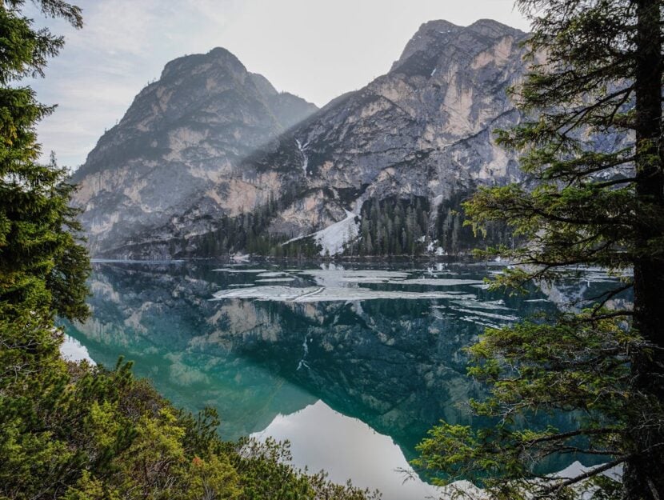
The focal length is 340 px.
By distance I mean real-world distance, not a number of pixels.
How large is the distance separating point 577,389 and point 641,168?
3.30 meters

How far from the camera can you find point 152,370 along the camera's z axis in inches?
1056

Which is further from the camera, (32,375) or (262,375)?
(262,375)

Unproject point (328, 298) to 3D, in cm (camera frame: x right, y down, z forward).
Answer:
(-56, 764, 5359)

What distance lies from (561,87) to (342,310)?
42688 millimetres

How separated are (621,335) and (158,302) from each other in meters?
61.2

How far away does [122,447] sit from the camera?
5.51 metres

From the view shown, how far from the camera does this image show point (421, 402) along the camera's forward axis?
21797 millimetres

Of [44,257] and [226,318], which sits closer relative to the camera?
[44,257]

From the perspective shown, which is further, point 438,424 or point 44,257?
point 438,424

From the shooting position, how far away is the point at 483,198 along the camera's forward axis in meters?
5.54

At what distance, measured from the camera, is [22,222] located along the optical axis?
6.04 meters

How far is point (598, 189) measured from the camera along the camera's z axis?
4.67m

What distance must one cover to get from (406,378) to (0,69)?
84.6ft

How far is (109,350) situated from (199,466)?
31474 mm

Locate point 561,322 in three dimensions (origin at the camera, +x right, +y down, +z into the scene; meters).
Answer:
(3.78, 1.20, 5.64)

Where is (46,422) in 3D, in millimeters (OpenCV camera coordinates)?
(-4373, 2642, 5234)

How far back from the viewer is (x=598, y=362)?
505 cm

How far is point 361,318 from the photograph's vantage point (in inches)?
1662

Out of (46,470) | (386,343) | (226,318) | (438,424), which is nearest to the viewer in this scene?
(46,470)

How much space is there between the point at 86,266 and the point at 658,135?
21.9 meters

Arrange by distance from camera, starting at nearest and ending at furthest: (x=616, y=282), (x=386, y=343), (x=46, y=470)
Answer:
1. (x=46, y=470)
2. (x=386, y=343)
3. (x=616, y=282)

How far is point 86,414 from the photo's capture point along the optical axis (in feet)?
18.3
